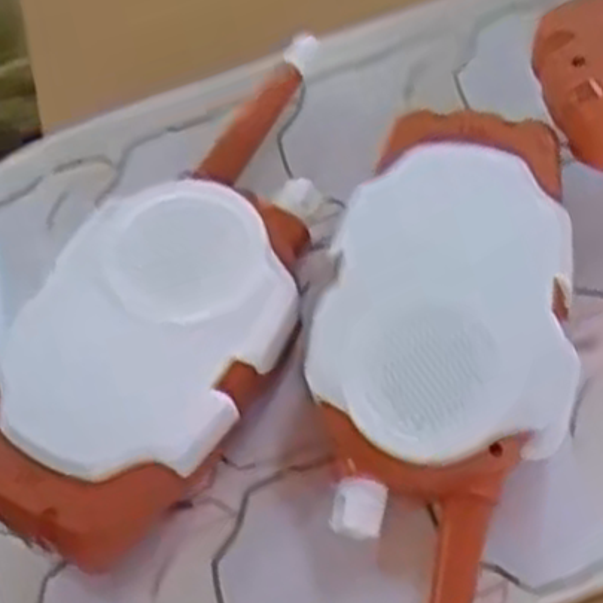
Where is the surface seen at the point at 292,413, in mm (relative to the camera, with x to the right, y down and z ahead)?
(-2, 31, 303)

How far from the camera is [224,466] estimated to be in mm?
302

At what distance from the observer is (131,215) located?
0.31m

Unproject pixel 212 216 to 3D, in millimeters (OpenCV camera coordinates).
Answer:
(-24, -23, 300)

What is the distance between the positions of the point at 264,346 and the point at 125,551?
0.07m

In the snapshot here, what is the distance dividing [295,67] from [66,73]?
0.26 meters

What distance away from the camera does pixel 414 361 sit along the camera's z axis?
27.6cm

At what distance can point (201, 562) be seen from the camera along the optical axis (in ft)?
0.97

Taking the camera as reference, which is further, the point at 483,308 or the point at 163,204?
the point at 163,204

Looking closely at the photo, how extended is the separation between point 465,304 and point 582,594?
0.263 feet

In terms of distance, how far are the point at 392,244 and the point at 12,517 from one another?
119mm

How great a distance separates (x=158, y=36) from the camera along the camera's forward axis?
553 mm

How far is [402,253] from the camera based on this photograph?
28.6 cm

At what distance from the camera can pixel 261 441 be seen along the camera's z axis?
0.992 feet

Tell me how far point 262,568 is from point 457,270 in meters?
0.09

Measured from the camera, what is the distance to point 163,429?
27.5 centimetres

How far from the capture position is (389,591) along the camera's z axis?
0.28 metres

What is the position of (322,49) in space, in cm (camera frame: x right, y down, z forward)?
(0.7, -8.1, 35.9)

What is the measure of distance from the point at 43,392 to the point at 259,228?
0.231ft
